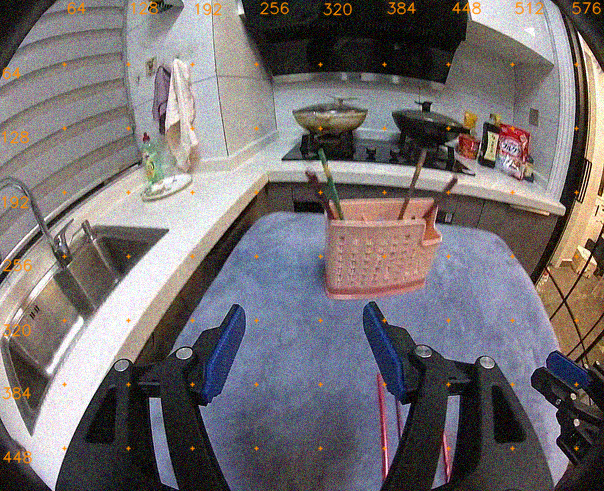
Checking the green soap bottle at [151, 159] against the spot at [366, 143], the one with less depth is the green soap bottle at [151, 159].
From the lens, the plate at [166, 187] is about 0.709 meters away.
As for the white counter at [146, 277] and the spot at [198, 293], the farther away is the spot at [198, 293].
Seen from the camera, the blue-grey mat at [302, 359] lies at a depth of 0.291 meters.
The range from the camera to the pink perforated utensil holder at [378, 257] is 0.324 meters.
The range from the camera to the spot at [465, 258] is 0.429 meters.
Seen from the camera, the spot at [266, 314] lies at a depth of 0.356 meters.
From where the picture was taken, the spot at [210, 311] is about 0.363 meters away.
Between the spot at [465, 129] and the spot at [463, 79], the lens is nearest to the spot at [465, 129].
